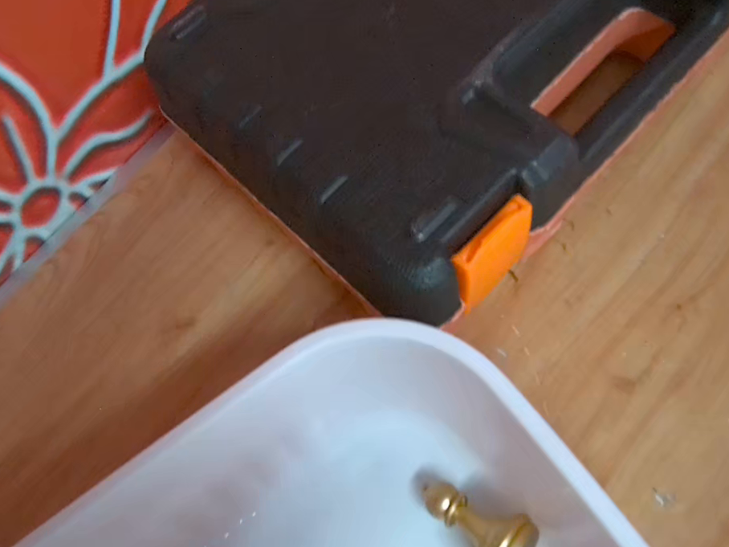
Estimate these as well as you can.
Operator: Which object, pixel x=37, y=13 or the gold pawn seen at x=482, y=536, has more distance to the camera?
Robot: Between pixel x=37, y=13 and the gold pawn seen at x=482, y=536, the more distant from the lens is pixel x=37, y=13.
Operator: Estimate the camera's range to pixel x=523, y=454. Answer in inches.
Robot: From the lens, pixel x=523, y=454 is about 6.0 in away.
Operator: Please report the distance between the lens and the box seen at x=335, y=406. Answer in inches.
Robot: The distance from the camera to the box seen at x=335, y=406 comes out to 7.4 in.
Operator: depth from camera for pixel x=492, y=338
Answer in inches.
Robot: Seen from the camera, pixel x=492, y=338 lies at a depth of 8.9 in.
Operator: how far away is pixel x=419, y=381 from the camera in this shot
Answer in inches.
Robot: The z-distance from the camera to pixel x=419, y=381 is 6.9 in.
